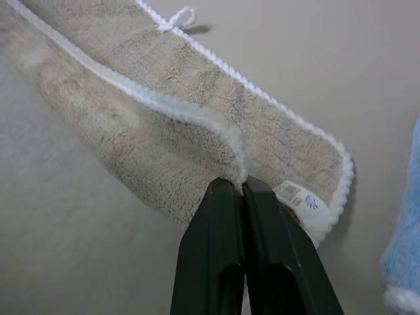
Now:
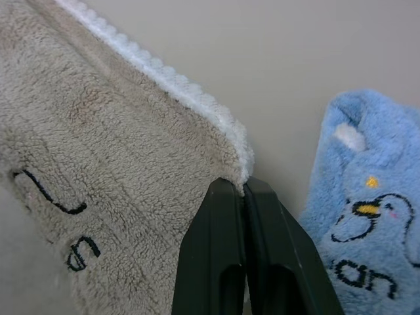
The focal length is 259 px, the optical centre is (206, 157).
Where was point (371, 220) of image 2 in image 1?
out of view
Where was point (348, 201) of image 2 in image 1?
out of view
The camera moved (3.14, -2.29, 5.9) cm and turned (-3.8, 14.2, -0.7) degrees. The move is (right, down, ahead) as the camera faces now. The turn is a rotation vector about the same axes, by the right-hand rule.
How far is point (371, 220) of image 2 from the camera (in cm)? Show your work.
Match in image 1: out of view, so can't triangulate
Estimated depth: about 8.3 cm
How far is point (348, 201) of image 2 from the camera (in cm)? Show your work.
Match in image 1: out of view, so can't triangulate
Estimated depth: about 9.2 cm
